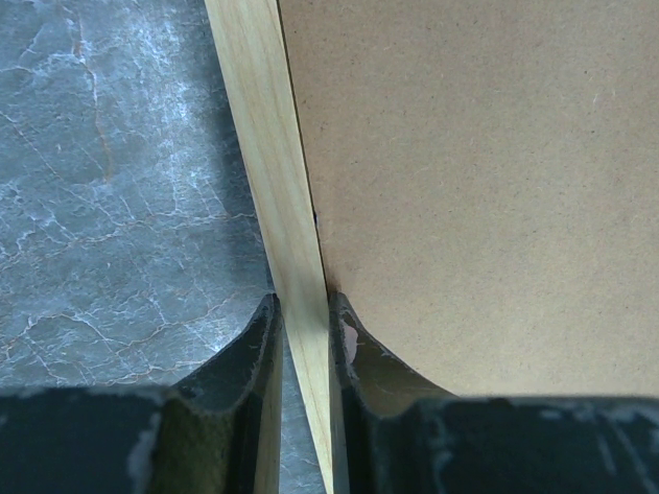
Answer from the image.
**Question:** is pixel 645,162 closer than 32 centimetres to the camera
(yes/no)
**Answer:** Yes

**Question:** Along the viewing direction, how far away is pixel 425,367, in centimetres?
**Answer:** Approx. 17.6 centimetres

**Question:** Distance from camera to pixel 424,250: does it exceed 20 centimetres? (yes/no)
**Answer:** No

**Question:** What's the camera depth reading for pixel 621,218, in centimetres?
**Answer:** Approx. 14.8 centimetres

**Question:** Which is more close to camera, pixel 357,52 or pixel 215,204?
**Answer:** Pixel 357,52

